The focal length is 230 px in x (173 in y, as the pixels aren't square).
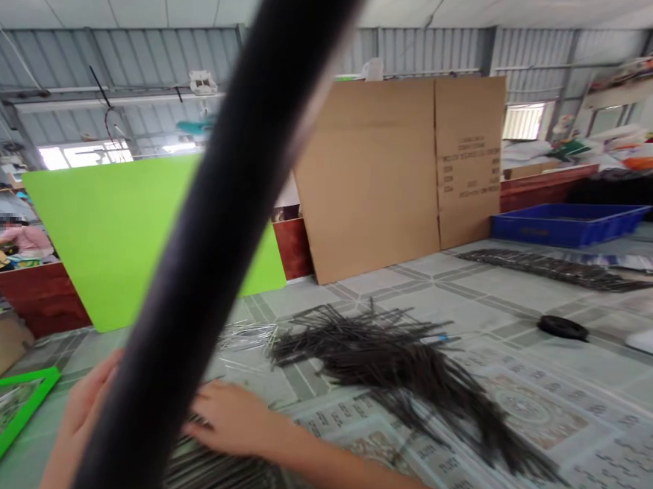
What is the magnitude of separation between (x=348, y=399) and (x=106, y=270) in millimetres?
683

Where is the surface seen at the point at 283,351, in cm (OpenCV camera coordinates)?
(-9.4, 31.0, 50.8)

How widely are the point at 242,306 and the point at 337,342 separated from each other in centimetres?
31.8

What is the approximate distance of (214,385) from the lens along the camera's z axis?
11.74 inches

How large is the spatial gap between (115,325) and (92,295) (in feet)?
0.502

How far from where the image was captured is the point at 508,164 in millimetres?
5572

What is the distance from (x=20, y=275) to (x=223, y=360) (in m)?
0.644

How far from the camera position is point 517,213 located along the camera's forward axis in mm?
1352

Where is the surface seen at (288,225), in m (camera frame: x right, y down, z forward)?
(-0.128, -0.086, 0.787)

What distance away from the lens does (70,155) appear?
2121 mm

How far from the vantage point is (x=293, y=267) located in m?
0.845

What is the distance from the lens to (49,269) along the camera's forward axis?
456 millimetres

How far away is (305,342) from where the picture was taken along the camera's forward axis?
0.532 metres

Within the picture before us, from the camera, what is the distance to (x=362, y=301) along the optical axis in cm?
74.3

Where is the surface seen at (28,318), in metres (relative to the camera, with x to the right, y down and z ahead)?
(-0.875, 0.303, 0.469)

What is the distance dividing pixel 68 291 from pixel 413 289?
3.442ft

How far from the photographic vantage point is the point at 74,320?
1.757ft
